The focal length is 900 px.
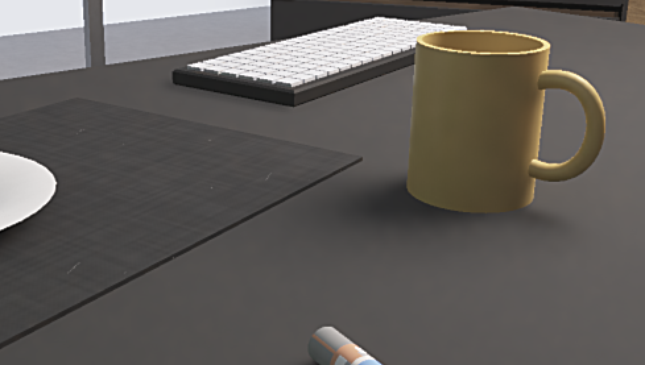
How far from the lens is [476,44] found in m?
0.550

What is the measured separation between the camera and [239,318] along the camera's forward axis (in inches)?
15.10

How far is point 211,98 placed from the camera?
2.426 feet

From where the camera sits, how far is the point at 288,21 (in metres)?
1.963

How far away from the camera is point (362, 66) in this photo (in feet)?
2.639

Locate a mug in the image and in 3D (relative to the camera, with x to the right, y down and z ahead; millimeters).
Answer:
(488, 120), at (89, -34, 493)

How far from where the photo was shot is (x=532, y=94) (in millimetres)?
498

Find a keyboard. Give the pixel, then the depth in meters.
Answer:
[311, 62], 0.801 meters

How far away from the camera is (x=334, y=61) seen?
809 mm

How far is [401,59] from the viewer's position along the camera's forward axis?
857 millimetres

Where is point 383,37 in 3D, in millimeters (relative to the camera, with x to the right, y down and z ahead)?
(62, -149, 926)

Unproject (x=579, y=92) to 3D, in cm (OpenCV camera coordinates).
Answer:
(13.6, -4.8, 48.8)

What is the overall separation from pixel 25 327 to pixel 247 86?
0.403 meters

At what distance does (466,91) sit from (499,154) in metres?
0.040
